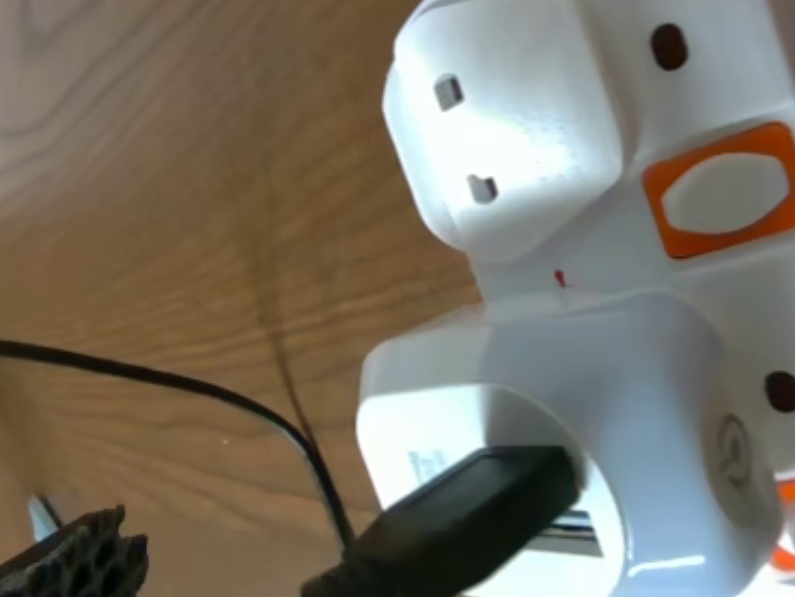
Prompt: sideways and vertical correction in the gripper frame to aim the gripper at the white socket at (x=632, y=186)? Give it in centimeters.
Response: Right by 3 cm; up by 4 cm

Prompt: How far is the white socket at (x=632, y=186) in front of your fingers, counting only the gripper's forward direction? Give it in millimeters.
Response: 34 mm

